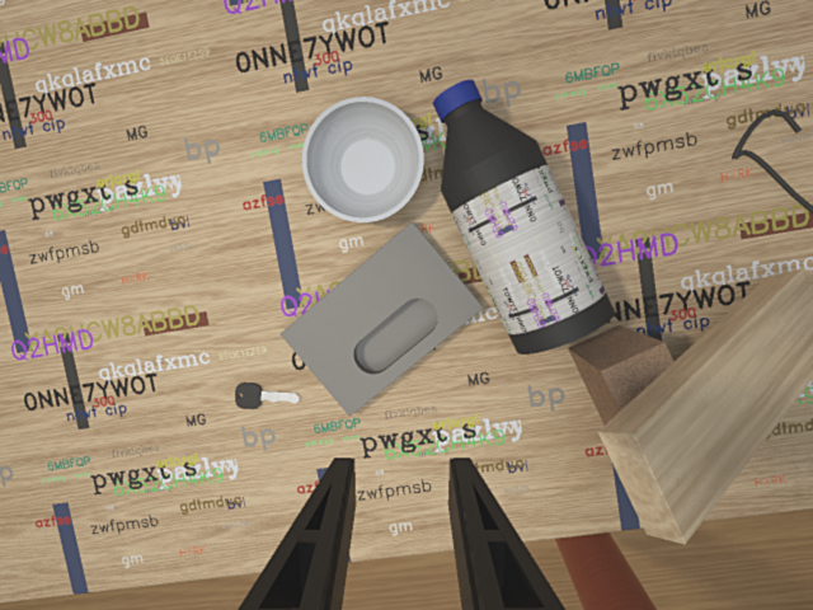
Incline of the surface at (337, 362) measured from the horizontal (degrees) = 0
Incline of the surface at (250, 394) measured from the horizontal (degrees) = 0
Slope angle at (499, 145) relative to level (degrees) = 33
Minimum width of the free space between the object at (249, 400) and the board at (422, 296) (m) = 0.024
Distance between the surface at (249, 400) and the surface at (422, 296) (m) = 0.159
